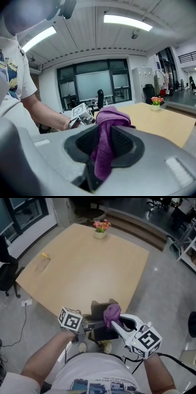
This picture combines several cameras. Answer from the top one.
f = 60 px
depth offset the spot at pixel (135,88) relative to the cloth at pixel (109,115) (m): 2.0
the spot at pixel (73,97) camera depth (m): 2.6
the spot at pixel (121,99) farther than the spot at pixel (134,80) by (m): 0.6
sensor-to-spot at pixel (103,63) distance (m): 2.5
the spot at pixel (62,64) z distance from camera (m): 2.2
the spot at pixel (76,79) observed depth (m): 2.5
the spot at pixel (76,79) distance from the cloth at pixel (109,115) (m): 2.8
